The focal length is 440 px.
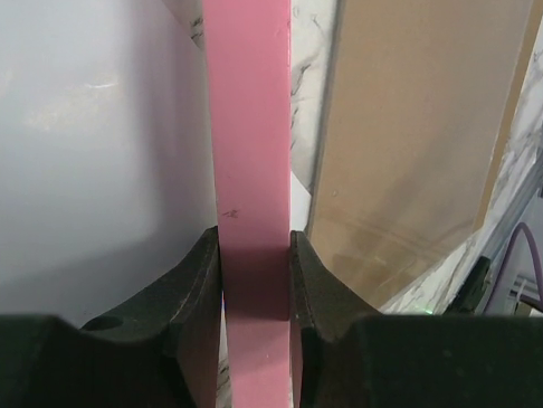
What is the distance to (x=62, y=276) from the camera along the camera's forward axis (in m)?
0.12

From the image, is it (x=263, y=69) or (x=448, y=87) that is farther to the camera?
(x=448, y=87)

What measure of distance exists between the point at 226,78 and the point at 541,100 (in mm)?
508

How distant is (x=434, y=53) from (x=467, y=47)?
0.05 meters

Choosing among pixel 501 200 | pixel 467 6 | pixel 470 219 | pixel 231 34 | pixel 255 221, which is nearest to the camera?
pixel 231 34

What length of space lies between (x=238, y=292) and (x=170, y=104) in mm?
58

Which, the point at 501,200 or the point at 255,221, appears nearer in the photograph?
the point at 255,221

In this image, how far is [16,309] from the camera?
0.11 metres

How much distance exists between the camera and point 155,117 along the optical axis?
121mm

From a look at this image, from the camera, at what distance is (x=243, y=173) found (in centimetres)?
11.7

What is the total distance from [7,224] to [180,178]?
0.160 feet

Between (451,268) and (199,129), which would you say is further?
(451,268)

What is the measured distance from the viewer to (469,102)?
0.30m

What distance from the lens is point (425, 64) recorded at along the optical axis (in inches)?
9.12

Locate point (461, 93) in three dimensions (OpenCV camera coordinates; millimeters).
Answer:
(128, -74, 288)

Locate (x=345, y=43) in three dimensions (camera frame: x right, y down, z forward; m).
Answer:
(0.030, -0.065, 0.174)

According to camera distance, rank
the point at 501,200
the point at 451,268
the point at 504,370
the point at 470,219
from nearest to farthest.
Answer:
the point at 504,370 → the point at 470,219 → the point at 451,268 → the point at 501,200

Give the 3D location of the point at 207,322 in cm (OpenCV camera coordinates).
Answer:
(-1.5, 2.8, 10.4)

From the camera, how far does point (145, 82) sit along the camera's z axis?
11.5 cm

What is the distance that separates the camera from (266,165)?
11.6 cm

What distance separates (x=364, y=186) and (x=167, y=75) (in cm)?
13.5

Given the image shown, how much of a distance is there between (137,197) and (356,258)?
0.507ft

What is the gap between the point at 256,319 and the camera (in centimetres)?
13.8
